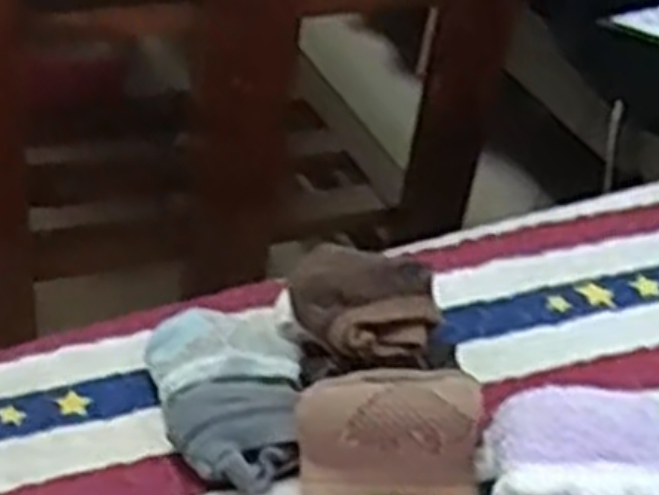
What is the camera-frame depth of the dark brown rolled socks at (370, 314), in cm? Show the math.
Opposite edges: (291, 314), (441, 314)
Real span across the line of sight ≈ 8.6 cm
Span in pixels = 441 - 291 = 150 px
Focal length ≈ 1160 px
Distance = focal length * real span / span in pixels = 1160 * 8.6 / 150 = 66.5 cm
